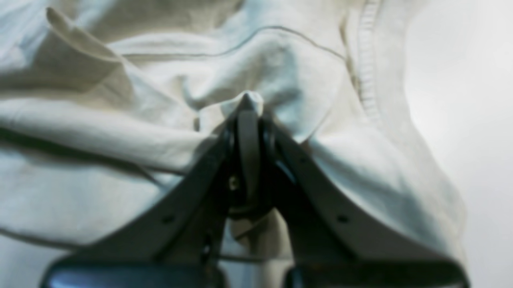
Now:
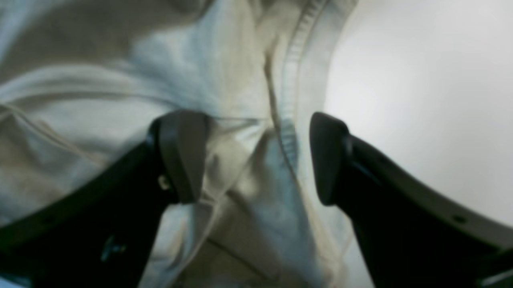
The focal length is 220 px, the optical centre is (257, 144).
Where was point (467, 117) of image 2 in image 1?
out of view
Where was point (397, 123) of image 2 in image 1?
[502, 69]
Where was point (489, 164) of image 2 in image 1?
out of view
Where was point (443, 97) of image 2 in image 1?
out of view
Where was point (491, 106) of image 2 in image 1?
out of view
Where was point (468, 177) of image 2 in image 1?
out of view
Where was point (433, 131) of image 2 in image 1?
out of view
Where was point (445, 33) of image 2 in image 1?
out of view
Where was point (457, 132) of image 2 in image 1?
out of view
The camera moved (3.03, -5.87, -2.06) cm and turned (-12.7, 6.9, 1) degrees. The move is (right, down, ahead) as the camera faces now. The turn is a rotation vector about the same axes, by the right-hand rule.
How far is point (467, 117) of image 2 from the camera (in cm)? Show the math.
Same point in image 1: out of view, so can't triangulate
Depth: about 15.2 cm
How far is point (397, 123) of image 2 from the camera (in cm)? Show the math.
Same point in image 1: (502, 69)
Lens distortion: too large to triangulate
Depth: about 14.7 cm
